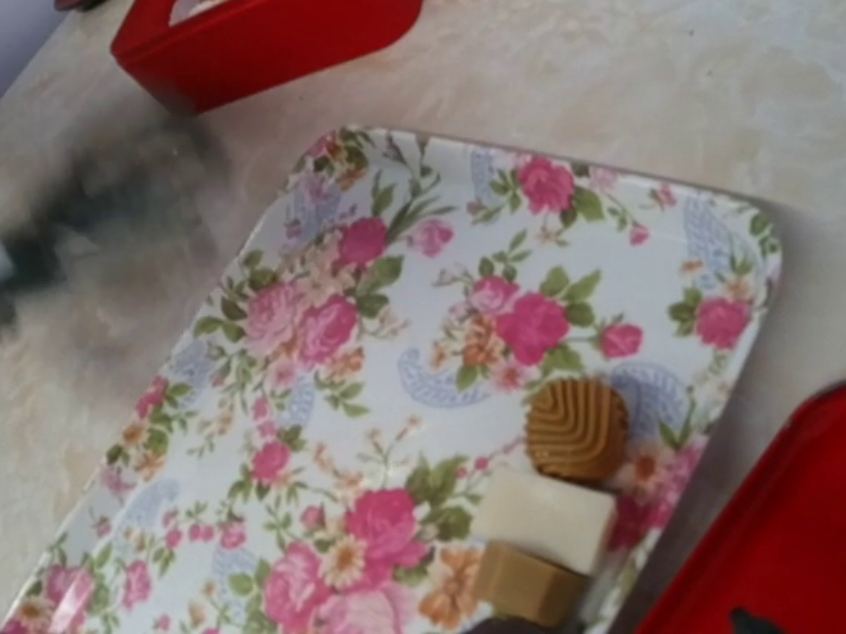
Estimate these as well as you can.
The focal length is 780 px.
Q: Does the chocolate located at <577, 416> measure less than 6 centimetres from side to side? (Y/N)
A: Y
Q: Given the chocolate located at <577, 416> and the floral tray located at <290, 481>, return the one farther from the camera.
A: the floral tray
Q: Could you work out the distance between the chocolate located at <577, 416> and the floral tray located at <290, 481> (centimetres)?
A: 11.2 centimetres
